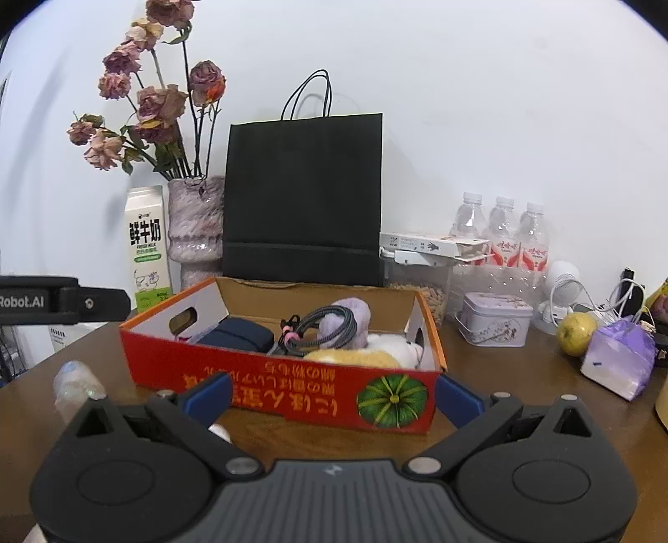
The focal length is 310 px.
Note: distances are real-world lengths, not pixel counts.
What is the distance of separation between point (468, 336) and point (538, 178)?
332 millimetres

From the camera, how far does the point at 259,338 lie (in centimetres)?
36.8

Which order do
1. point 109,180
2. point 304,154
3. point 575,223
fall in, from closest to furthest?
1. point 304,154
2. point 575,223
3. point 109,180

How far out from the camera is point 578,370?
338 millimetres

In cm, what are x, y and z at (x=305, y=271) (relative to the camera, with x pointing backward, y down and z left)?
(-46.8, -4.5, 4.4)

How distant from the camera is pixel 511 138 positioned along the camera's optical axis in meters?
0.44

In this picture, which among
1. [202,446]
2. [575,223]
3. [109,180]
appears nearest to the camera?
[202,446]

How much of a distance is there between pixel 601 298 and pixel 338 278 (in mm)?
569

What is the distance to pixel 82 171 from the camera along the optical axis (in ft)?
2.02

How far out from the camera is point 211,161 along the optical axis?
21.93 inches

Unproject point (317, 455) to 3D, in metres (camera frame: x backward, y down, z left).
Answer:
(-0.231, 0.126, 0.014)

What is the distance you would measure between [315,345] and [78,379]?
0.838 feet

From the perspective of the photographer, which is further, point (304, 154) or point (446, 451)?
point (304, 154)

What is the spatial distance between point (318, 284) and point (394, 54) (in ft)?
1.49

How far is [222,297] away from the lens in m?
0.49

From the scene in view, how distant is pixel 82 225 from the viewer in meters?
0.67

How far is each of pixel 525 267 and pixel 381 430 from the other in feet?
1.28

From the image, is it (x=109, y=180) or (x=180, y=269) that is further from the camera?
(x=109, y=180)

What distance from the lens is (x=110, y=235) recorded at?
65.8 centimetres

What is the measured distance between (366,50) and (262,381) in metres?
0.58

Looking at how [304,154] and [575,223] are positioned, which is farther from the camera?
[575,223]

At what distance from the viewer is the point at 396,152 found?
496mm

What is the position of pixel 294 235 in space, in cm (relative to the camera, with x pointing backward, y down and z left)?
(-45.8, -9.9, 6.0)
